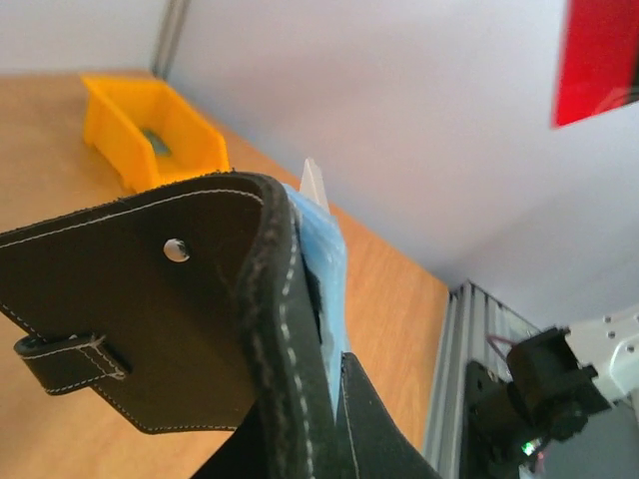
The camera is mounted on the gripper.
Q: What's the distance to the surface at 518,226 from the camera position?
A. 65.4 centimetres
B. 45.8 centimetres
A: A.
Q: does the surface at 471,285 sit further than 200 centimetres away from the lens
A. No
B. Yes
A: A.
Q: I want to know how far the surface at 352,211 is from the camera.
A. 52.4 centimetres
B. 74.7 centimetres
A: B.
Q: As seen in the photo, which lies farther from the camera: the surface at 554,136 or the surface at 128,49?
A. the surface at 554,136
B. the surface at 128,49
A: B.
Q: For the log: distance between the surface at 430,362 and the surface at 554,136?
A. 71.3 centimetres
B. 38.5 centimetres
A: B.
Q: From the camera's viewpoint, is the surface at 303,34 closer in than the surface at 430,362?
A. No
B. Yes
A: A.
